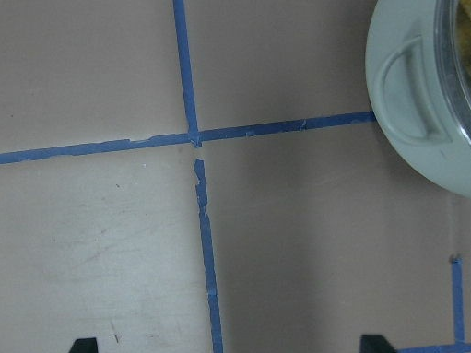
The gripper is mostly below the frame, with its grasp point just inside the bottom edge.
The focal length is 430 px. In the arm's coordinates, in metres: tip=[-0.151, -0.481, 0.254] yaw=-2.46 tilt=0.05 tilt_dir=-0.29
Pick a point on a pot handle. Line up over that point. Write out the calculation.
Pot handle: pixel (434, 134)
Spot straight below the gripper: (214, 232)
Offset right in the image ≈ 0.146 m
Offset up in the image ≈ 0.085 m
Image right, in the arm's axes = (cos(yaw), sin(yaw)) = (cos(-2.46), sin(-2.46)) = (-0.777, -0.630)
Image up, in the arm's axes = (-sin(yaw), cos(yaw)) = (0.630, -0.777)
Move = offset right × image right + offset up × image up = 0.146 × (-0.777, -0.630) + 0.085 × (0.630, -0.777) = (-0.060, -0.158) m
New position = tip + move = (-0.151, -0.481) + (-0.060, -0.158) = (-0.211, -0.639) m
Distance to move = √((-0.060)² + (-0.158)²) = 0.169 m
Lined up before the move (within 0.02 m)? 0.169 ≥ 0.02, so no
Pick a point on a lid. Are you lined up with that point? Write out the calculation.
Lid: pixel (469, 101)
Spot straight below the gripper: (214, 232)
Offset right in the image ≈ 0.160 m
Offset up in the image ≈ 0.103 m
Image right, in the arm's axes = (cos(yaw), sin(yaw)) = (cos(-2.46), sin(-2.46)) = (-0.777, -0.630)
Image up, in the arm's axes = (-sin(yaw), cos(yaw)) = (0.630, -0.777)
Move = offset right × image right + offset up × image up = 0.160 × (-0.777, -0.630) + 0.103 × (0.630, -0.777) = (-0.059, -0.181) m
New position = tip + move = (-0.151, -0.481) + (-0.059, -0.181) = (-0.210, -0.662) m
Distance to move = √((-0.059)² + (-0.181)²) = 0.190 m
Lined up (within 0.02 m)? 0.190 ≥ 0.02, so no
